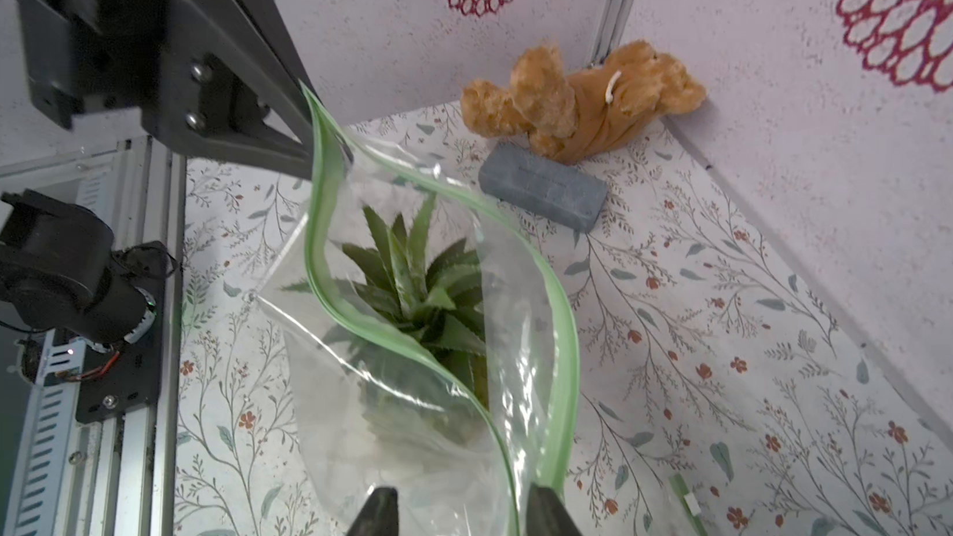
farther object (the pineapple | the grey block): the grey block
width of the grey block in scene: 7 centimetres
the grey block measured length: 16 centimetres
